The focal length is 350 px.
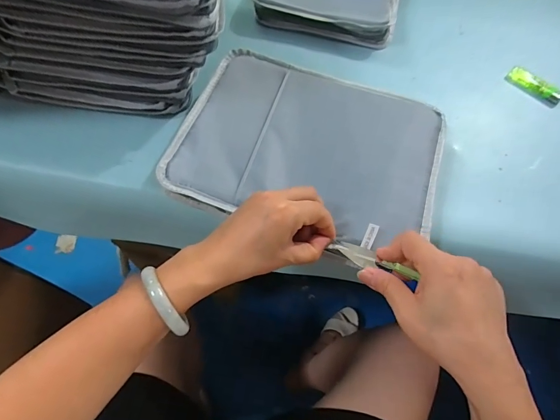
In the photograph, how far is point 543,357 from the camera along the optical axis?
90.8 centimetres

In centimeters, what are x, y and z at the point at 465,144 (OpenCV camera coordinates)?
(24.1, -8.5, 45.1)

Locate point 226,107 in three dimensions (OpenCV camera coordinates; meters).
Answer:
(-0.063, -0.121, 0.412)

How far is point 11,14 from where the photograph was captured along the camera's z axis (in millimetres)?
331

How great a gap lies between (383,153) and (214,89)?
21.5 cm

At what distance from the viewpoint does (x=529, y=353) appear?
0.93 metres

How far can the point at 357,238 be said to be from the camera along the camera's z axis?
0.35 metres

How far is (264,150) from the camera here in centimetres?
38.4

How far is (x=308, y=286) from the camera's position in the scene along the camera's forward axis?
107.2 cm

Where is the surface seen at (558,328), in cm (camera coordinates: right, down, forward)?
(70.7, 30.1, 88.2)

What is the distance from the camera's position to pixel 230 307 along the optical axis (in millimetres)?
933

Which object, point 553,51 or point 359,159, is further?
point 553,51

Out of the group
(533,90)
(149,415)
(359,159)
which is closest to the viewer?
(359,159)

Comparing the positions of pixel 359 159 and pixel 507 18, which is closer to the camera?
pixel 359 159

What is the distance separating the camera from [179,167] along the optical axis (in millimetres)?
370

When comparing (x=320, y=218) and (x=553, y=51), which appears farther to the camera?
(x=553, y=51)

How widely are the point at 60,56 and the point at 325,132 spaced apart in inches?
12.01

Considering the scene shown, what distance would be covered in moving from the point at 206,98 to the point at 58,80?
7.08 inches

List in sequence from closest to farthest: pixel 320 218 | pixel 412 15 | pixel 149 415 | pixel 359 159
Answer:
pixel 320 218, pixel 359 159, pixel 149 415, pixel 412 15

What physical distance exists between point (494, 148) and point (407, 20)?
0.26m

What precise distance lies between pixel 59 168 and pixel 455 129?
536mm

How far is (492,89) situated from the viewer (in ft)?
1.60

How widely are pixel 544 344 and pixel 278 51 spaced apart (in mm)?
987
